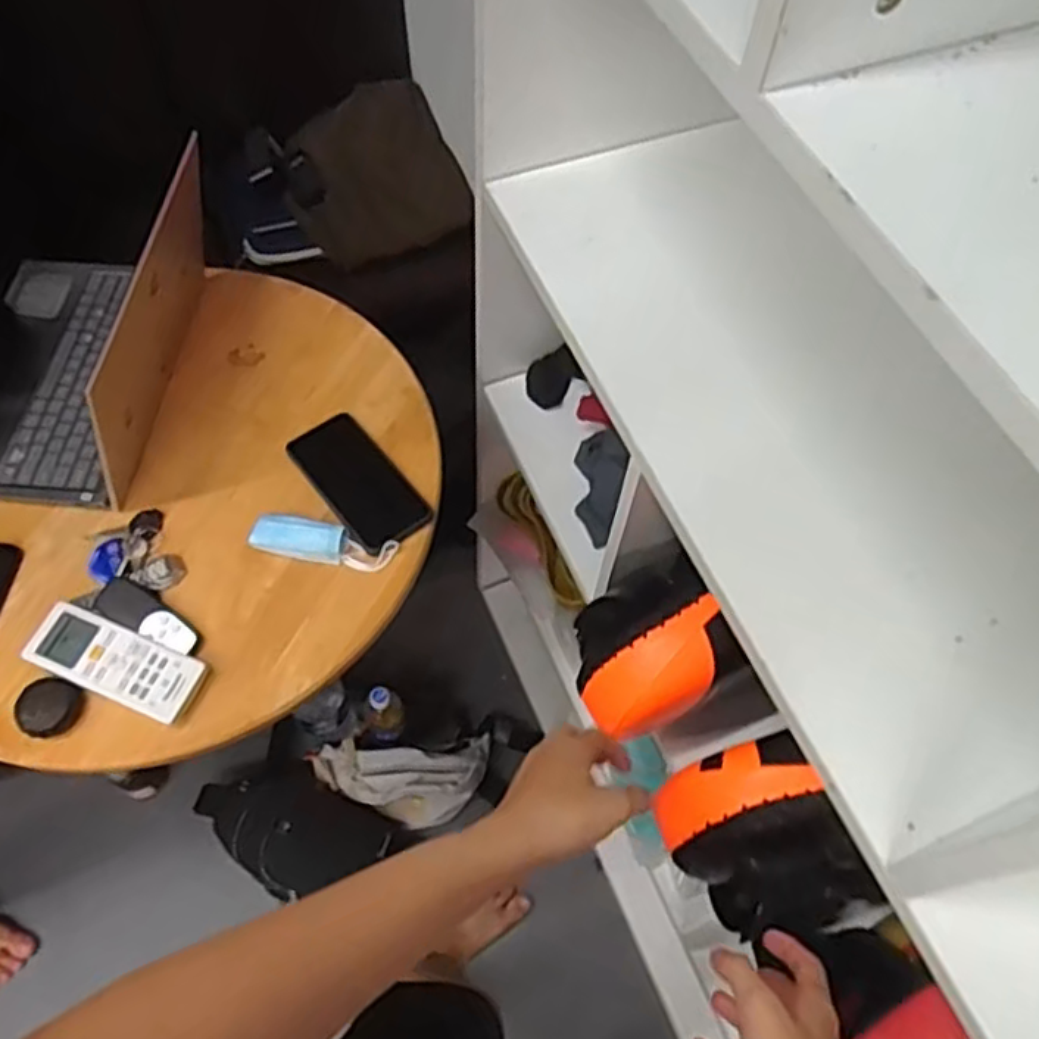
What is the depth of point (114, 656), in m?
0.749
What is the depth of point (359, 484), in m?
0.867
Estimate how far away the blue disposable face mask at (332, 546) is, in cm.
83.2
